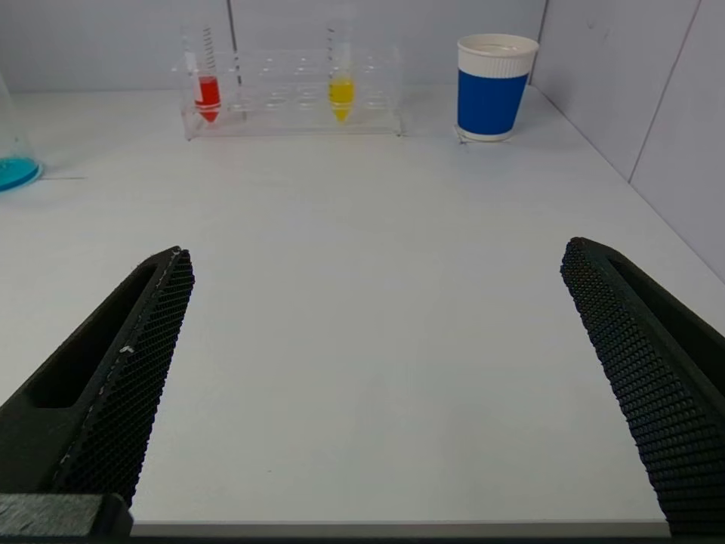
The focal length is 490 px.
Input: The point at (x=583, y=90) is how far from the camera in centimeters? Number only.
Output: 53.5
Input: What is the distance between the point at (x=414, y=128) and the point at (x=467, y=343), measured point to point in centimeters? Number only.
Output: 33.2
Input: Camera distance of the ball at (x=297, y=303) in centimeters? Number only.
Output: ball not visible
